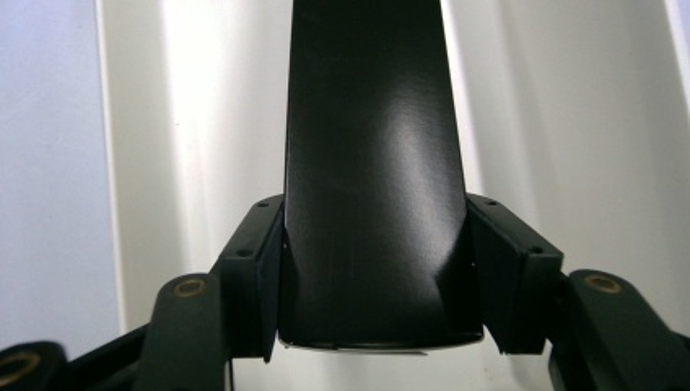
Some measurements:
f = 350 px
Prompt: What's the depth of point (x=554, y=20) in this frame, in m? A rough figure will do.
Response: 0.16 meters.

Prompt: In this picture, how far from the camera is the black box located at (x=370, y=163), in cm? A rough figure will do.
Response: 10 centimeters.

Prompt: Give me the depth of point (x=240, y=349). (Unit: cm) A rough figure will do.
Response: 7 centimeters.

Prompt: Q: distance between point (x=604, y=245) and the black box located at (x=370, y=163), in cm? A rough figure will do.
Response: 12 centimeters.

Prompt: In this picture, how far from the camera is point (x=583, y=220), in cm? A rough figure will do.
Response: 16 centimeters.

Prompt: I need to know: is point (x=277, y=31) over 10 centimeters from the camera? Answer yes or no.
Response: Yes.

